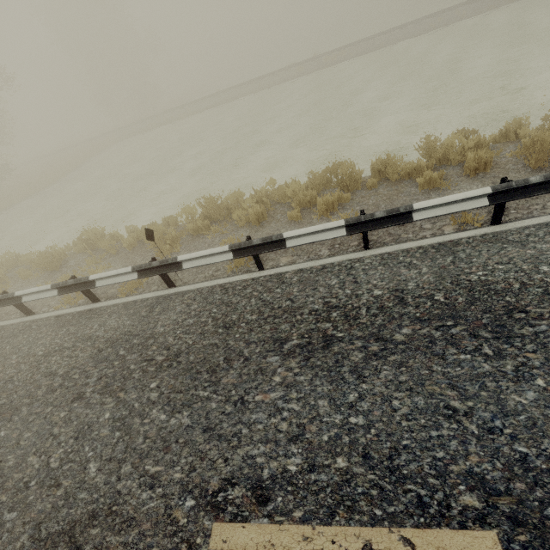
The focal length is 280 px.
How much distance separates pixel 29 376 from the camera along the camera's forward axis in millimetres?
4797

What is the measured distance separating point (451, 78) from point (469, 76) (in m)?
0.80

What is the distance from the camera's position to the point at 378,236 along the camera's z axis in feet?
17.2

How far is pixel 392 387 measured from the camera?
2.90 m

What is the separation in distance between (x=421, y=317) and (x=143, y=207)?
12.7 meters

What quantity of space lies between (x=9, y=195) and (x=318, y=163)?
25.2 m

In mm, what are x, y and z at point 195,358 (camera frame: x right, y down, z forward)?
(-1157, 1220, 4004)

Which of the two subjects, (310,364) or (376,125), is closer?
(310,364)

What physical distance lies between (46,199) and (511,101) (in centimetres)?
2636

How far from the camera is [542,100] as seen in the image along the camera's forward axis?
8.70 meters

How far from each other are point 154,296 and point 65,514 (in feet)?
11.4

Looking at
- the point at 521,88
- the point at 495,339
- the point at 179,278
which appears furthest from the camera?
the point at 521,88

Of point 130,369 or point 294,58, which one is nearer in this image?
point 130,369

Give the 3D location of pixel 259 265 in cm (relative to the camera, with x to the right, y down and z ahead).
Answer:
(-30, -17, 522)

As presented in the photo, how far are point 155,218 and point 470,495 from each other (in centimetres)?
1176

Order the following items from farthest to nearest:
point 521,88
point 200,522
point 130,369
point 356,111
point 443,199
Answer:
point 356,111
point 521,88
point 130,369
point 443,199
point 200,522

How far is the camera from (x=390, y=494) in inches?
89.6

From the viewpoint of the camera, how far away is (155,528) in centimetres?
258

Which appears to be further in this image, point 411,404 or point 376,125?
point 376,125

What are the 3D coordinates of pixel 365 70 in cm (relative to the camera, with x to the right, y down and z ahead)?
(760, -1718, 2305)

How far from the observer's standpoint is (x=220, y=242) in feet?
22.0

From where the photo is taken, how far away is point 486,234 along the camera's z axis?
425cm

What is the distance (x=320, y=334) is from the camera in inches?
145
